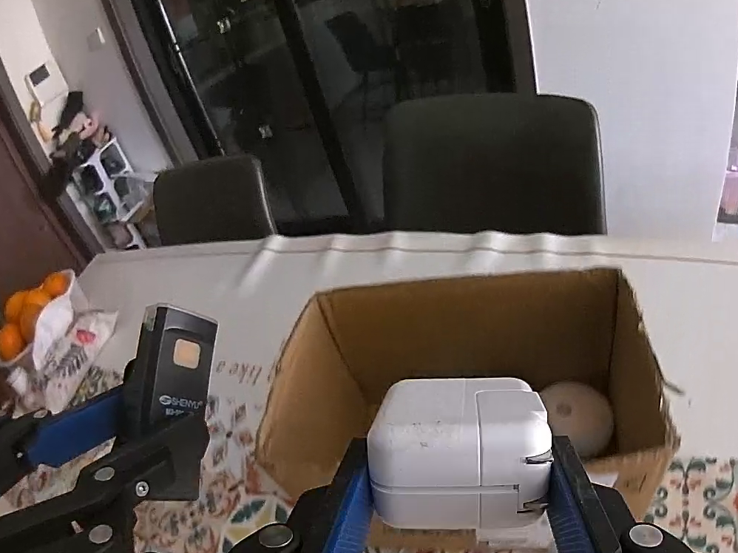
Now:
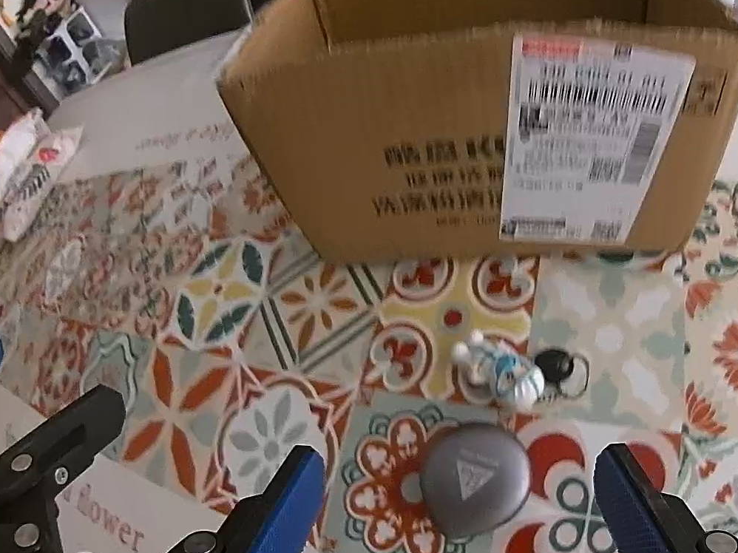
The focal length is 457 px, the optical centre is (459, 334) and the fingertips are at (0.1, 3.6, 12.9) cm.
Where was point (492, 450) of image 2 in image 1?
out of view
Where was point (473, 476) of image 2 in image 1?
out of view
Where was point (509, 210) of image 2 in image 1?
[483, 536]
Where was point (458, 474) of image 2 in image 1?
out of view
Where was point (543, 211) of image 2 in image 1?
[510, 536]
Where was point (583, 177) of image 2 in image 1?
[538, 524]
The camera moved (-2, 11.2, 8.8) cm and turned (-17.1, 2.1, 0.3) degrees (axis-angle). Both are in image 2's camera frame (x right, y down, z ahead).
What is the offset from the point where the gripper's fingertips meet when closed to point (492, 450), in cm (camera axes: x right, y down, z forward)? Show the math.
Match in image 1: out of view, so can't triangulate
Depth ≈ 20.9 cm
Right of the camera ≈ 1.6 cm
Down from the camera ≈ 5.5 cm
From the fingertips = (right, down, depth) - fingertips = (1.6, 5.5, 20.9) - (0.1, 3.6, 12.9) = (1.5, 1.9, 8.0) cm
Between the fingers? no
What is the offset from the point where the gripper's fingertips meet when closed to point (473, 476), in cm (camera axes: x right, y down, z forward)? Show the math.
Match in image 1: out of view, so can't triangulate
Depth ≈ 20.4 cm
Right of the camera ≈ 0.6 cm
Down from the camera ≈ 6.6 cm
From the fingertips = (right, down, depth) - fingertips = (0.6, 6.6, 20.4) - (0.1, 3.6, 12.9) = (0.5, 3.0, 7.5) cm
Between the fingers? no
